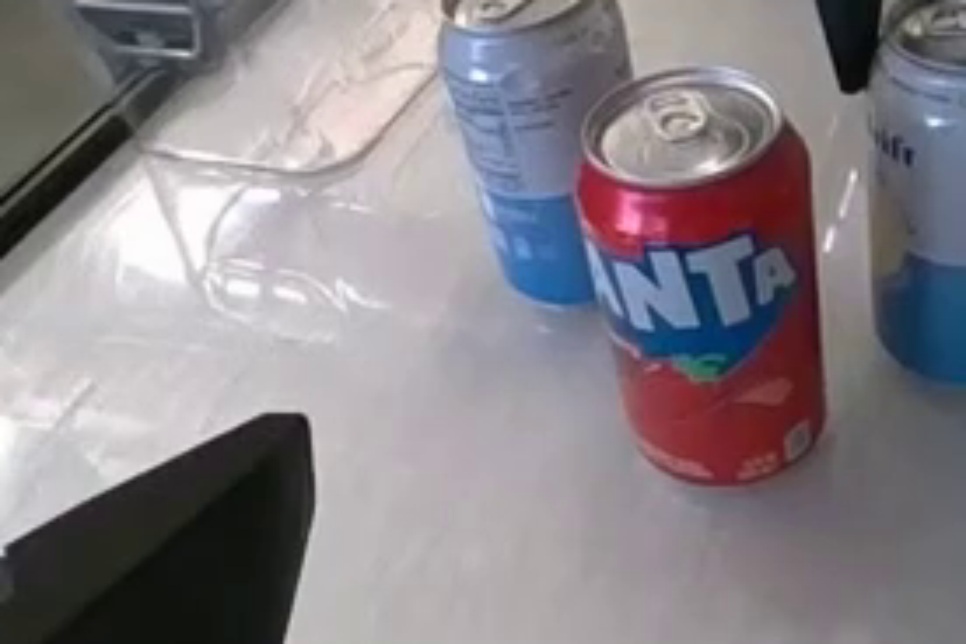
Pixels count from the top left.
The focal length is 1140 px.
An arrow in the image starts at the blue-silver can at (533, 124) and ends at the red Fanta can at (708, 281). Ignoring vertical movement, which way does it point, right or left?
right
Suppose the image is cut down the middle and the two halves trade places. Would the red Fanta can at (708, 281) then sit in the left-hand half?
yes
